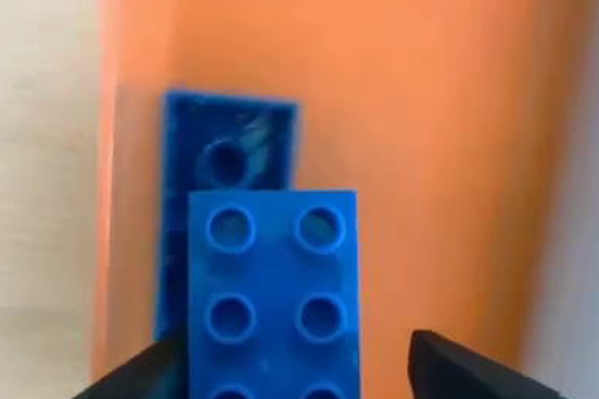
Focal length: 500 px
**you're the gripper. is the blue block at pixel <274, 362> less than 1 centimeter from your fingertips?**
no

